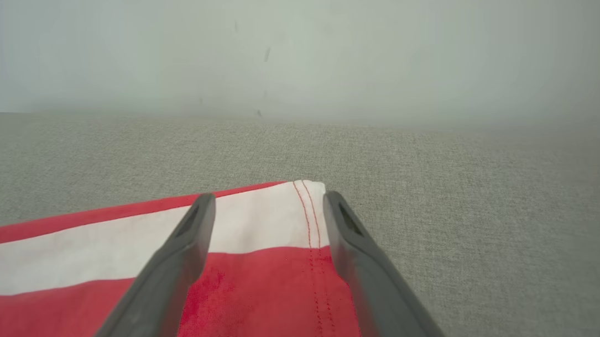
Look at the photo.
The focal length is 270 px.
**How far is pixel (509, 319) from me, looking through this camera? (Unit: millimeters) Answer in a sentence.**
I'd say 148 millimeters.

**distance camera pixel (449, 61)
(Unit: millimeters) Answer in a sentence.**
It's about 305 millimeters away.

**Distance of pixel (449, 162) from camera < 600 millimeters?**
yes

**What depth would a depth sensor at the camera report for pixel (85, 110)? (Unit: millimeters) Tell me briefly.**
Roughly 418 millimeters.

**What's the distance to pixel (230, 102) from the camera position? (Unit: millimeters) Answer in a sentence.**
It's 377 millimeters away.

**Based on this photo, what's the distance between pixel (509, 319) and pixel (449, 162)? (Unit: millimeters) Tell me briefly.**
Just about 123 millimeters.

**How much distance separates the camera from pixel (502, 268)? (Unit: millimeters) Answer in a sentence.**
It's roughly 168 millimeters from the lens.

